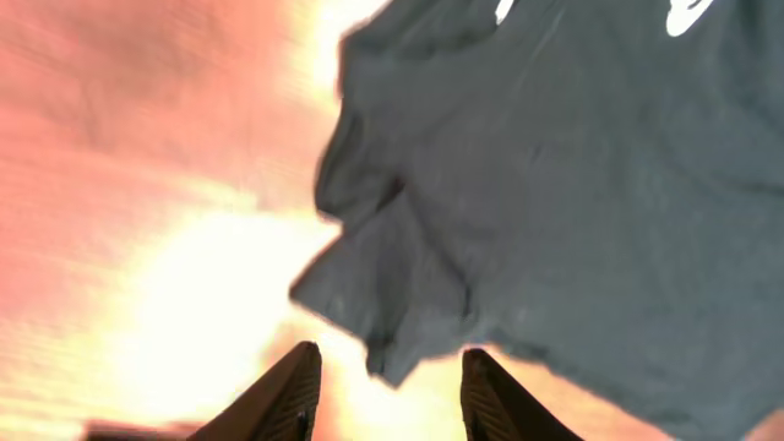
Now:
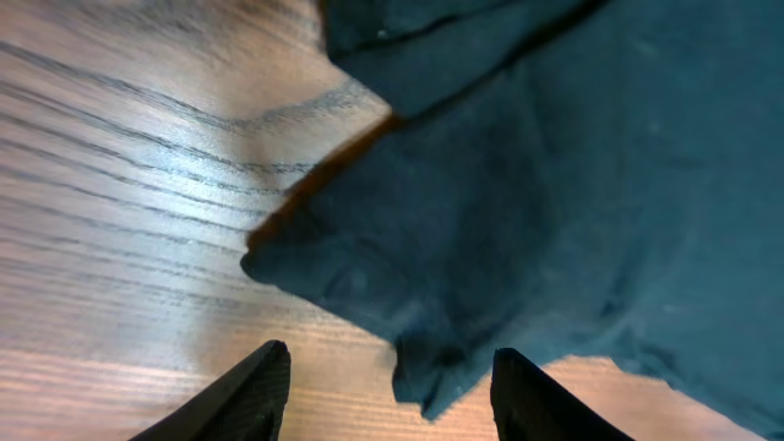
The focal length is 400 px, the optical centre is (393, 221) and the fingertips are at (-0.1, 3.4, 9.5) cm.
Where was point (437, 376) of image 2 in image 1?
[382, 354]
